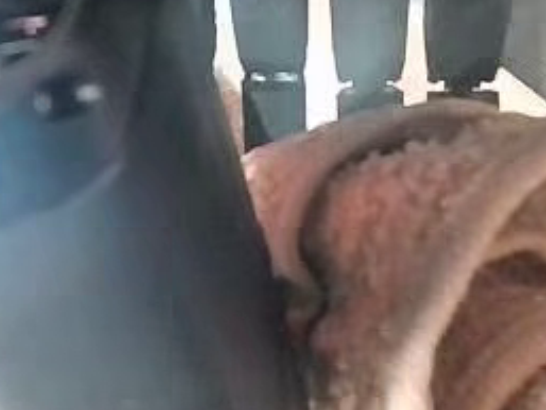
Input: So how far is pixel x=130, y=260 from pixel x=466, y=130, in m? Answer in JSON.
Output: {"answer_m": 0.052}
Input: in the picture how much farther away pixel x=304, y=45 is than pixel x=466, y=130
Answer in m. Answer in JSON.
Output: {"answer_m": 0.039}
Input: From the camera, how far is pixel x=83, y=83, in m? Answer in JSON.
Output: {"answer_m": 0.059}
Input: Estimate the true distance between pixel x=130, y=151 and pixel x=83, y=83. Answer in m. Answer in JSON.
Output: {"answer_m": 0.009}
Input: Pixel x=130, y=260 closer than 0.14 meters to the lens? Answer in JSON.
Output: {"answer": true}
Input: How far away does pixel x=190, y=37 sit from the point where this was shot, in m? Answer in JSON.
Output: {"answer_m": 0.070}
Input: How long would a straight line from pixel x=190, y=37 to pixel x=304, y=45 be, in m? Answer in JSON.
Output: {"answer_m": 0.066}
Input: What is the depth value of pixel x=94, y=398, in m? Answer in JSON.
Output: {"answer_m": 0.081}
